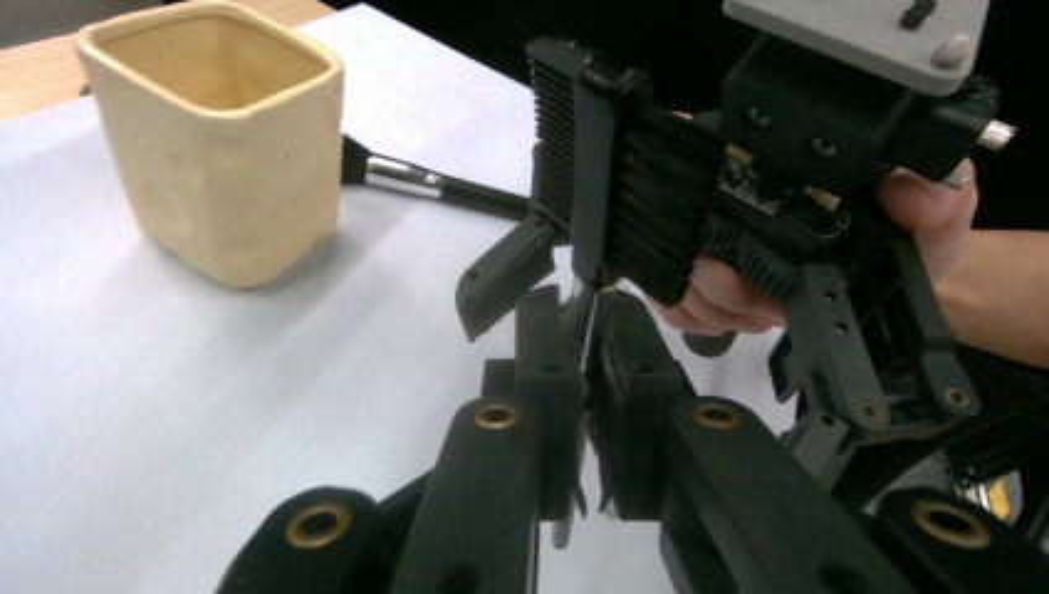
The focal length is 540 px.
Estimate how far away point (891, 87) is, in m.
0.128
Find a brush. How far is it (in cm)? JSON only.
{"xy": [372, 169], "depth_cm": 35.3}
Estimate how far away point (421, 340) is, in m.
0.295
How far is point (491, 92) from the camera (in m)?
0.493
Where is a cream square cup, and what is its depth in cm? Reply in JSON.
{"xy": [216, 87], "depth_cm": 27.6}
